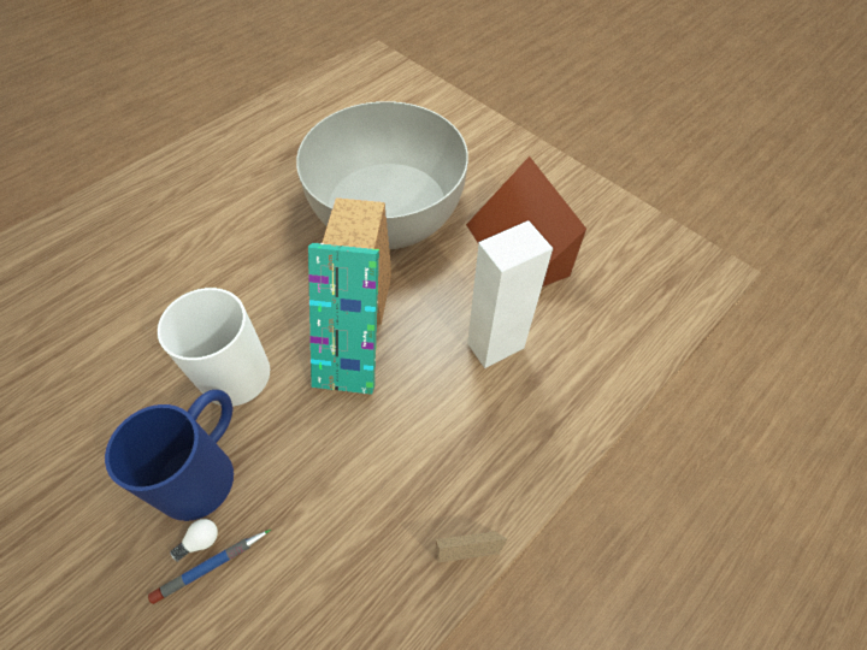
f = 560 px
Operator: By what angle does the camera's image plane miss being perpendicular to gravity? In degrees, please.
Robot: 32 deg
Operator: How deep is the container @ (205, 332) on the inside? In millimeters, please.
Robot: 97 mm
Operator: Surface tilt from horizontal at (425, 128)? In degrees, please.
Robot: 83 deg
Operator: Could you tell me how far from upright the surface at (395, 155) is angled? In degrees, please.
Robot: 33 deg
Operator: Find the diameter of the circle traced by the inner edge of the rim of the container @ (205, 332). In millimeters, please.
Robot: 71 mm
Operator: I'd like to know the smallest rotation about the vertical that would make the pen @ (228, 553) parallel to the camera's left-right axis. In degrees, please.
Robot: 31 deg
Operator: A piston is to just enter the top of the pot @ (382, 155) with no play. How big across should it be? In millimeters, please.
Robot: 189 mm
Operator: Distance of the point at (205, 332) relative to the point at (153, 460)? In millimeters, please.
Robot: 128 mm
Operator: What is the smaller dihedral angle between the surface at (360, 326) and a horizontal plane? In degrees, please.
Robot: 57 deg
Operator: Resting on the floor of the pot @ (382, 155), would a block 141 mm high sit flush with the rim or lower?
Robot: no
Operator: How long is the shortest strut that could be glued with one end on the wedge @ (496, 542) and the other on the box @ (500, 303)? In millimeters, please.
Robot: 161 mm
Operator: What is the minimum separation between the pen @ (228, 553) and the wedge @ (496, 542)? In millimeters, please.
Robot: 143 mm
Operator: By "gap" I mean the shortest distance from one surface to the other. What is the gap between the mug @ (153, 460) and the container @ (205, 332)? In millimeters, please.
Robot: 11 mm
